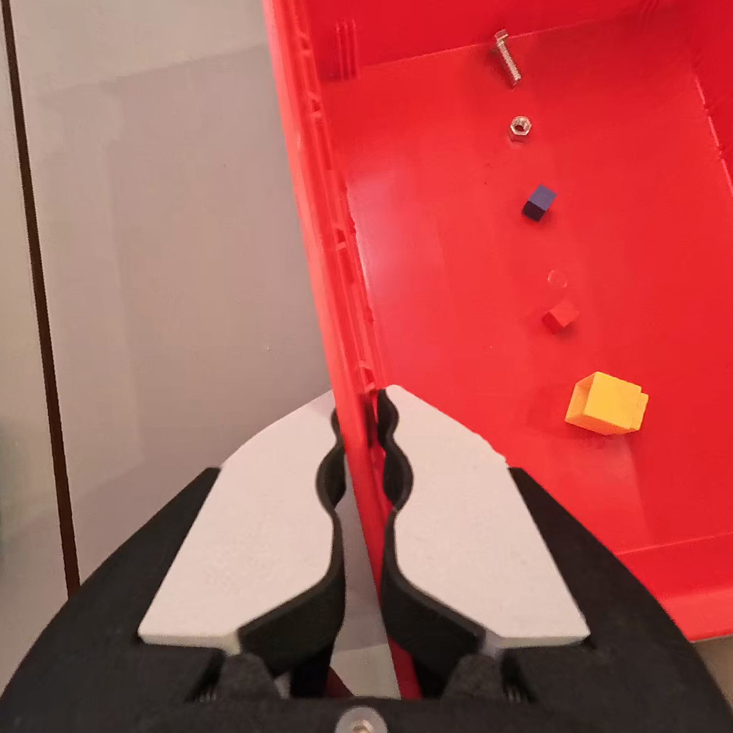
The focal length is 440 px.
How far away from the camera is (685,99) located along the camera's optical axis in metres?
0.24

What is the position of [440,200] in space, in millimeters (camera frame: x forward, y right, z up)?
(232, 37, 79)

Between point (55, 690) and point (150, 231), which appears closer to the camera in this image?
point (55, 690)

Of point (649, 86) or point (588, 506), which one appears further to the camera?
point (649, 86)

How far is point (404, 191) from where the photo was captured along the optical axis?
0.23 metres

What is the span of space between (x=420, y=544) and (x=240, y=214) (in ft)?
0.70

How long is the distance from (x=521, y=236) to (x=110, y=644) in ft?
0.74

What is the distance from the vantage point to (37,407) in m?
0.23

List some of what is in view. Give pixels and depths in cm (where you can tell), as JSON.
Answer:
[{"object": "small red cube", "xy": [560, 315], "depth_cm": 20.6}, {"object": "yellow block", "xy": [607, 403], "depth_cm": 18.8}, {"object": "nut", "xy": [519, 127], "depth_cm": 24.0}, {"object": "dark blue cube", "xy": [539, 202], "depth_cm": 21.9}, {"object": "red drawer", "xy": [322, 140]}, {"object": "bolt", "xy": [506, 58], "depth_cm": 24.1}]

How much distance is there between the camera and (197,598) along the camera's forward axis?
0.207ft

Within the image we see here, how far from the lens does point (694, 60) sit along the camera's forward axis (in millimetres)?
245

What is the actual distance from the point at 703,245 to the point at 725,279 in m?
0.02

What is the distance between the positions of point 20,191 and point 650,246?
1.081 ft

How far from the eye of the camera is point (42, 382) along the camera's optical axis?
0.754ft

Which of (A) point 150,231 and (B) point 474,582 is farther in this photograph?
(A) point 150,231

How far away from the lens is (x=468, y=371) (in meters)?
0.21

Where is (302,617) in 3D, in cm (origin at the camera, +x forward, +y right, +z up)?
(6.3, -1.0, -3.9)

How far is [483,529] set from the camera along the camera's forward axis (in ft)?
0.25
